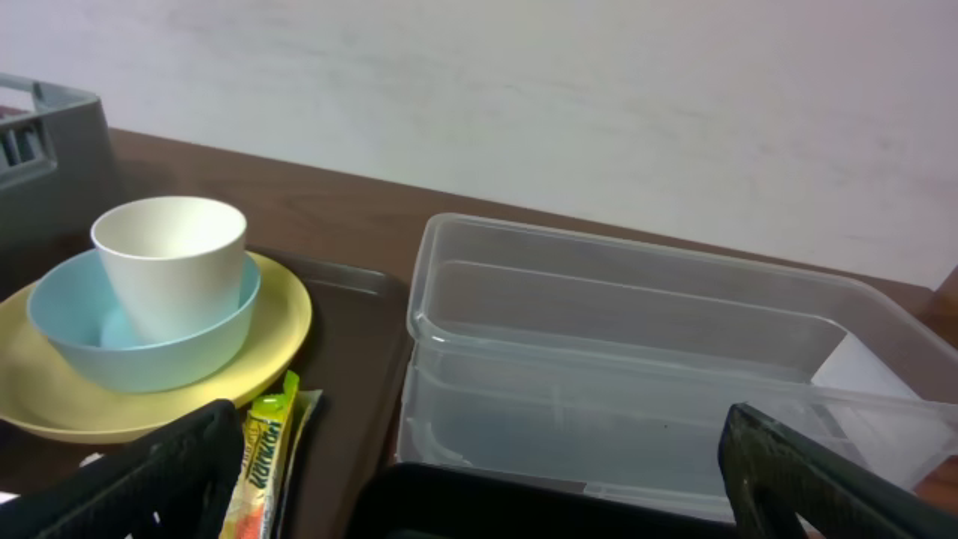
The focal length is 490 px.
1. fingertips to the small white cup, forward component along the approach axis only? Use a full sentence.
The along-axis distance from the fingertips to the small white cup works out to 20.4 centimeters.
2. Estimate the distance between the camera and the light blue bowl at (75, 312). Use a full sentence.
In this image, the depth of the light blue bowl is roughly 28.5 centimeters.
3. What is the fingertip distance to the brown tray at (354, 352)? Use a full sentence.
Distance from the claw tips to the brown tray is estimated at 26.6 centimeters.
